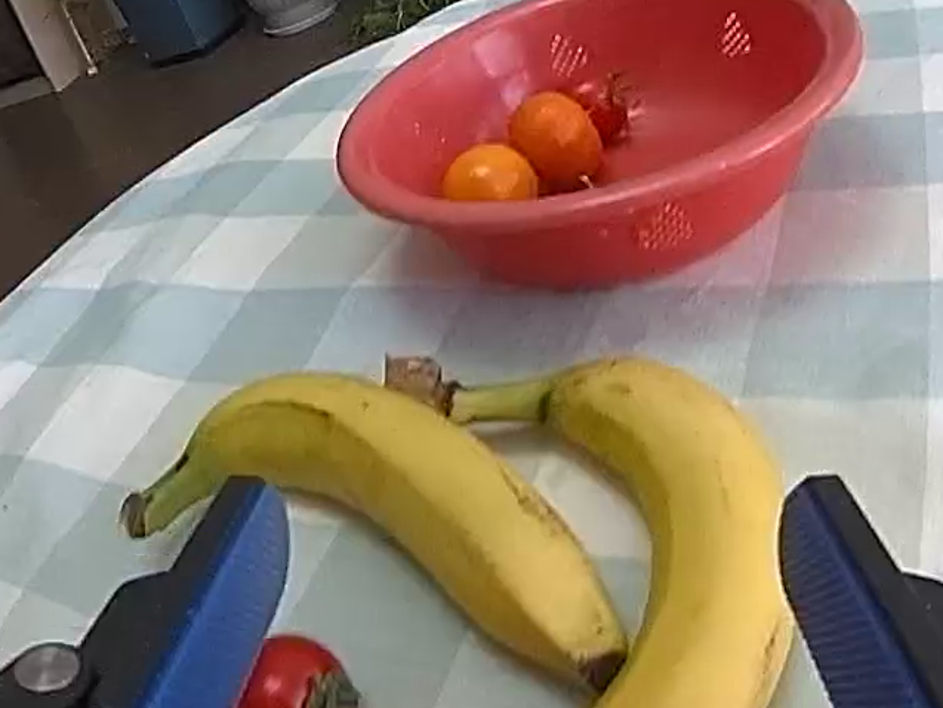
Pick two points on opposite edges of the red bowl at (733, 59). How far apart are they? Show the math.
Real span ≈ 16.6 cm
Edge pixels: (355, 197), (859, 65)
Span in the image = √((859 − 355)² + (197 − 65)²) = 521 px
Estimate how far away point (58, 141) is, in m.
2.429
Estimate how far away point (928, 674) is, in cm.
7.1
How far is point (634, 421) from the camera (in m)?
0.221
